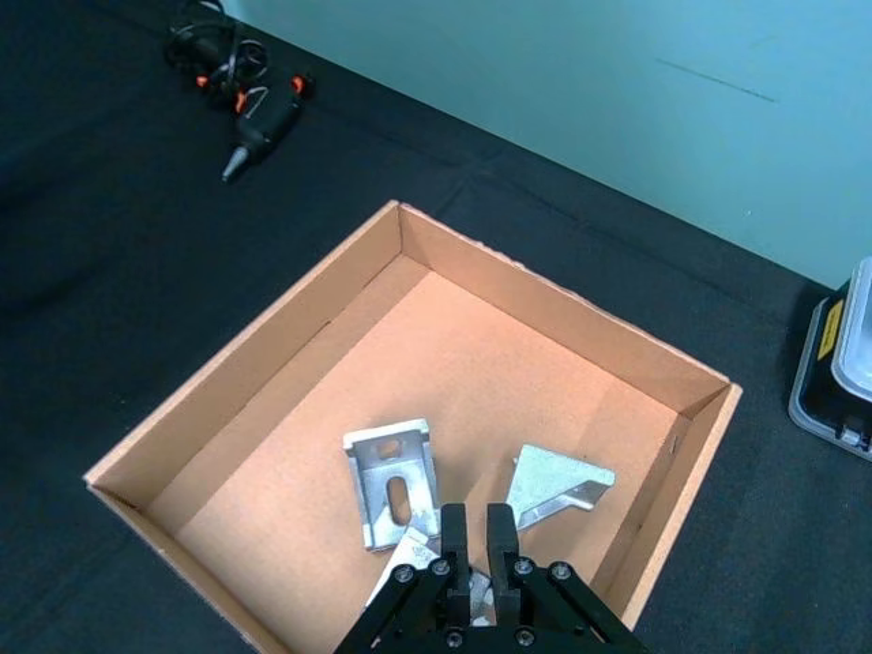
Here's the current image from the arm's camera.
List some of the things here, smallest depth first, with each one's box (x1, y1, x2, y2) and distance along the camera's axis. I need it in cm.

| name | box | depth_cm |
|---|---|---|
| silver metal bracket | [507, 444, 616, 531] | 21.7 |
| silver metal bracket | [343, 418, 440, 550] | 23.8 |
| cardboard box | [86, 203, 741, 654] | 25.1 |
| black plastic container | [789, 258, 872, 461] | 25.1 |
| black electric screwdriver | [222, 75, 312, 183] | 37.5 |

